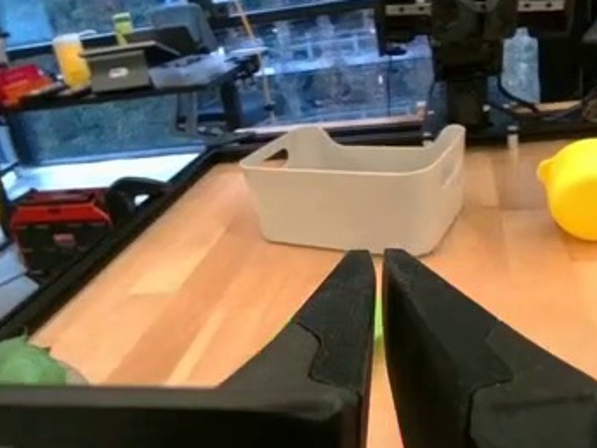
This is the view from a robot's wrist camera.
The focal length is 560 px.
1. Please report the distance between the fingertips and the basket at (353,198). Use a full sentence.
Right now, the basket at (353,198) is 377 millimetres from the gripper tips.
